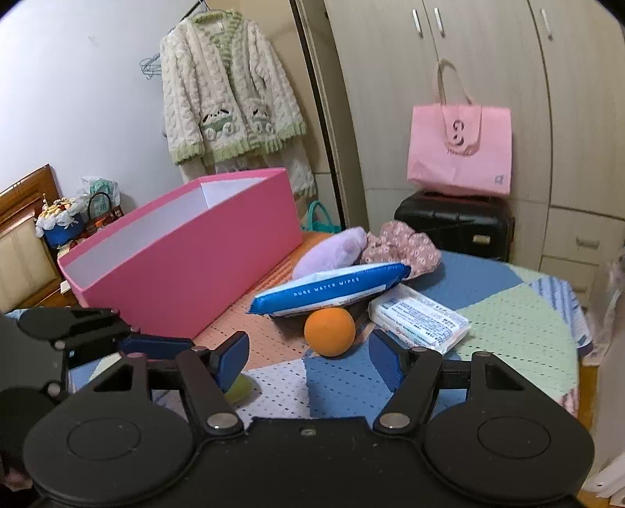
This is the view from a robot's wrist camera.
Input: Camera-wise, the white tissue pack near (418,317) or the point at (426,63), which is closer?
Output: white tissue pack near (418,317)
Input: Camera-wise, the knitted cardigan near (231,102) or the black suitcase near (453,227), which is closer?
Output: black suitcase
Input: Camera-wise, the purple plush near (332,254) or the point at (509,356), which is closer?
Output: point at (509,356)
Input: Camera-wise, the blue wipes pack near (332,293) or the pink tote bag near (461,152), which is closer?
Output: blue wipes pack
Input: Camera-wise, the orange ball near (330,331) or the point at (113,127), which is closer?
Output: orange ball near (330,331)
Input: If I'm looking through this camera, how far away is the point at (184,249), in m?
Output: 0.258
